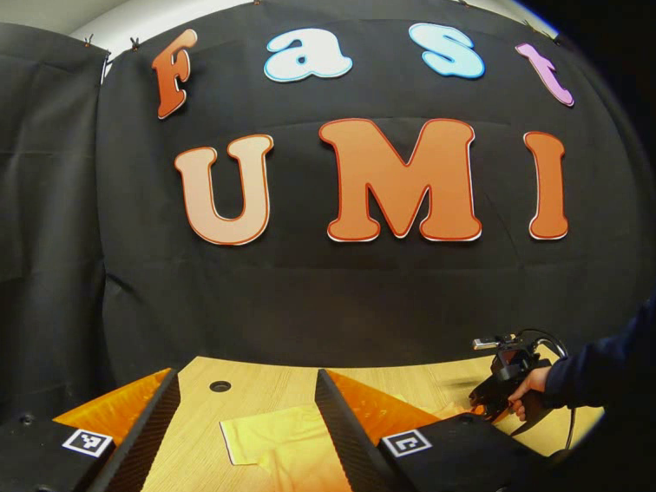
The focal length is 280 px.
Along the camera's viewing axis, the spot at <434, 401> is 50.4 centimetres out.
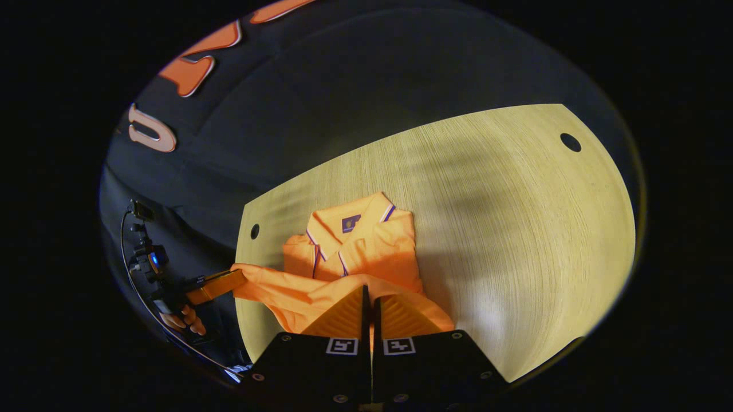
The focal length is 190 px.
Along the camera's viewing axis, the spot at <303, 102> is 24.3 centimetres out.
